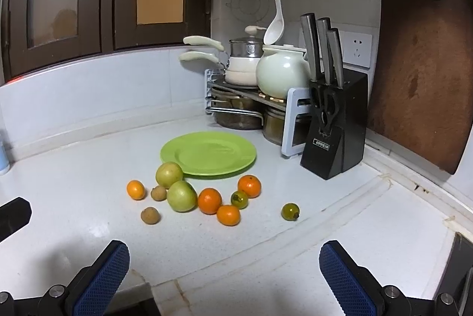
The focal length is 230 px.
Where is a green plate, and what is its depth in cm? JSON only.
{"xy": [207, 154], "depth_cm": 55.7}
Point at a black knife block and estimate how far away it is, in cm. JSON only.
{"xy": [332, 152], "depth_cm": 44.2}
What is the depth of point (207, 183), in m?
0.45
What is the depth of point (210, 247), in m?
0.32
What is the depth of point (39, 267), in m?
0.24
